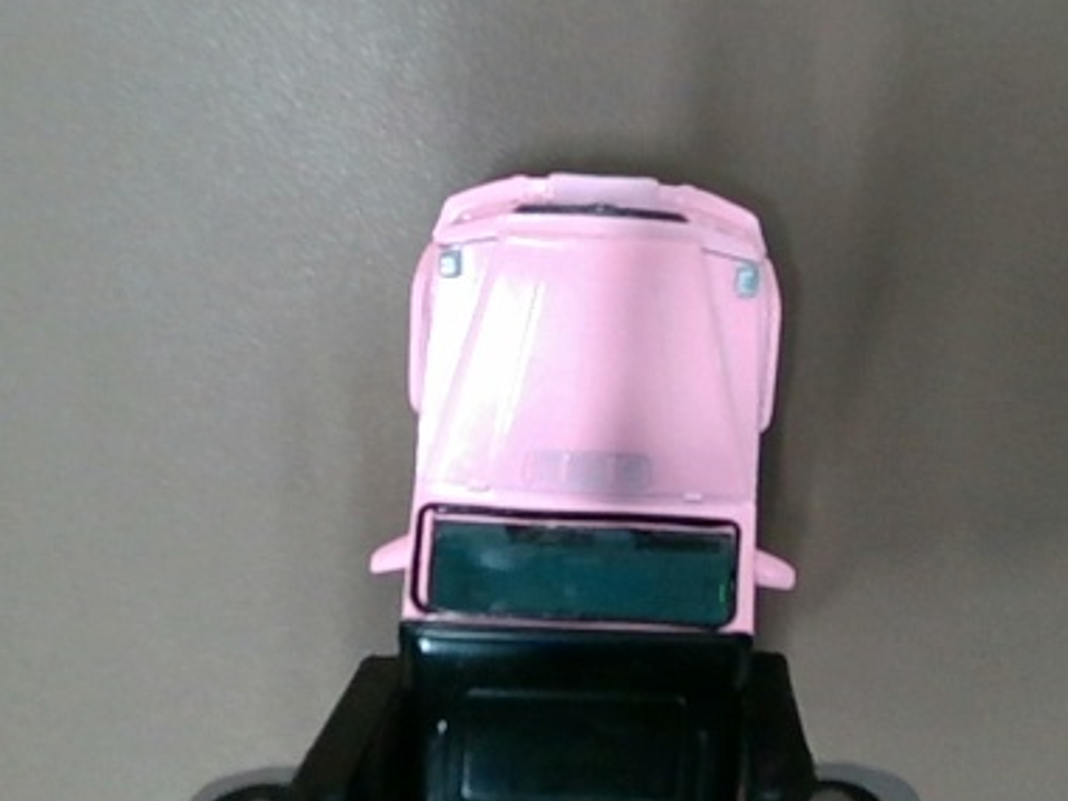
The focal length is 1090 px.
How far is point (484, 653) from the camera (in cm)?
13.1
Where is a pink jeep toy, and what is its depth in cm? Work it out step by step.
Pixel: (594, 316)
Endpoints: (579, 621), (598, 177)
Apparent size = √((598 − 579)² + (621 − 177)²) = 444 px
True size ≈ 5.7 cm
Depth = focal length × true size / apparent size = 1090 × 5.7 / 444 = 14.0 cm
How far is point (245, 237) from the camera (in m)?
0.171
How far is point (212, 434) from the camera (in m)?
0.177
